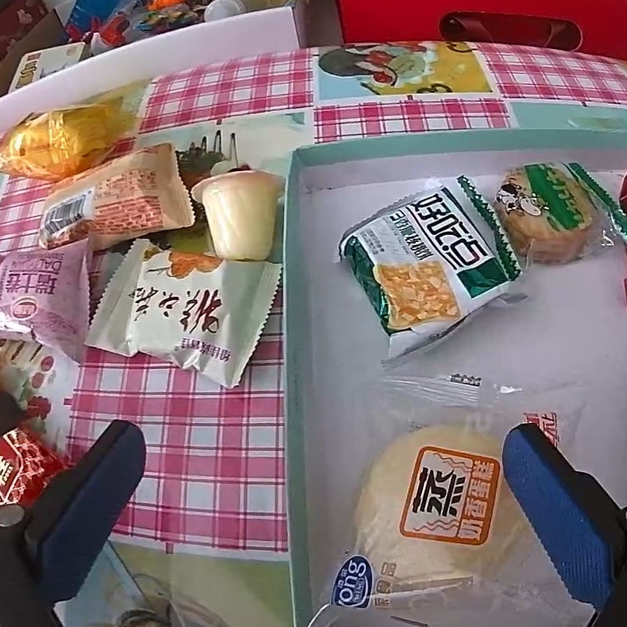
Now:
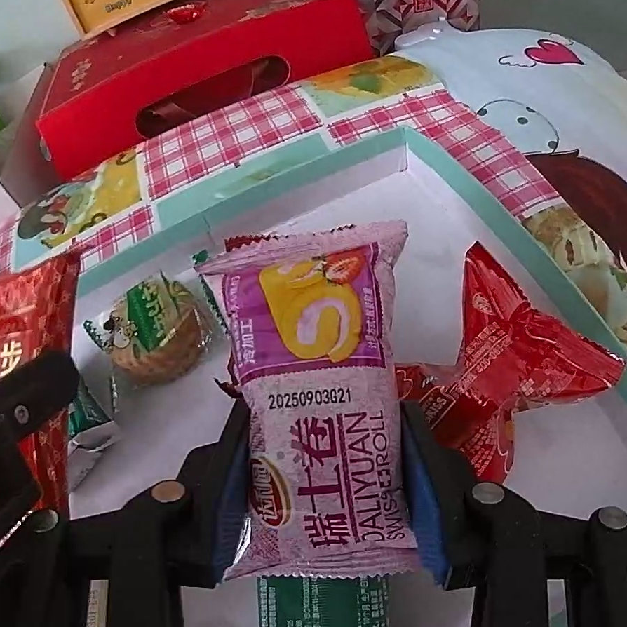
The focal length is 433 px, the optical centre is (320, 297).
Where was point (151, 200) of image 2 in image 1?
[503, 97]
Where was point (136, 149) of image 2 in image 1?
[466, 45]
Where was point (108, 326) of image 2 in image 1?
[508, 190]
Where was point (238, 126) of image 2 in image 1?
[576, 72]
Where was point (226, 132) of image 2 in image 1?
[566, 72]
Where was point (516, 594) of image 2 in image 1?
on the gripper
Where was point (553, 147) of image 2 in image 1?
out of view
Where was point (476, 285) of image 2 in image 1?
out of view
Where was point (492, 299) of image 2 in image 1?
out of view
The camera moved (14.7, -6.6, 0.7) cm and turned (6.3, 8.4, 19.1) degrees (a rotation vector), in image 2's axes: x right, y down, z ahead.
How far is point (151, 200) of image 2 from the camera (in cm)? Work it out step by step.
Match in image 1: (503, 97)
Lens distortion: too large to triangulate
Depth ~ 26.1 cm
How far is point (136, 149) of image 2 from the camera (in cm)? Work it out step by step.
Match in image 1: (466, 45)
Lens distortion: too large to triangulate
Depth ~ 29.6 cm
